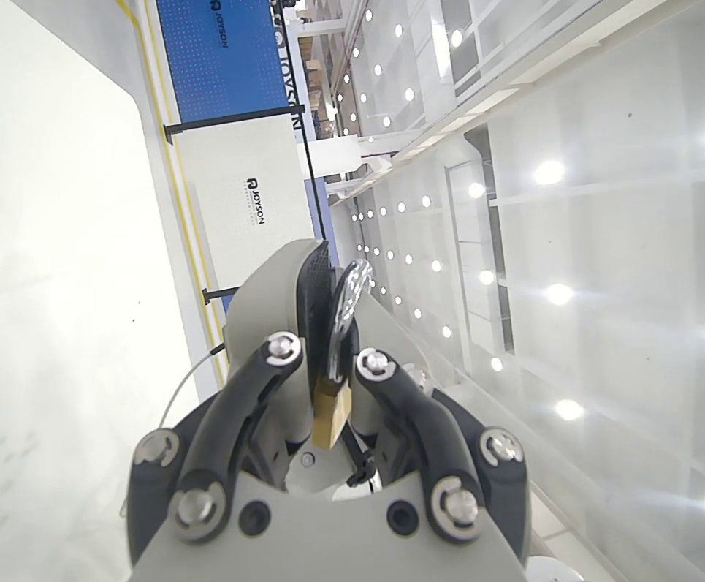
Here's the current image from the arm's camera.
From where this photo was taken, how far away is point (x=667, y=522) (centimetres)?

Maybe 373.3 centimetres.

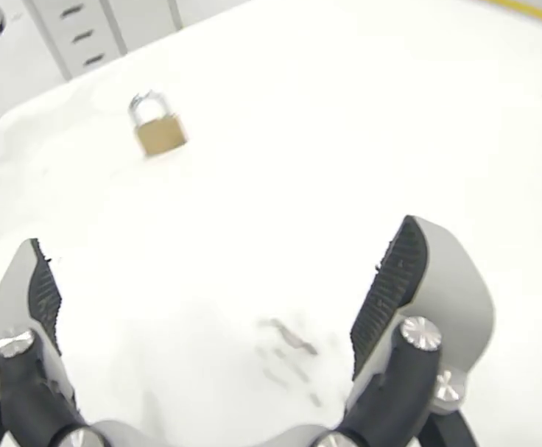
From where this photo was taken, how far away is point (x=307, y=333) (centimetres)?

Maybe 21.0 centimetres.

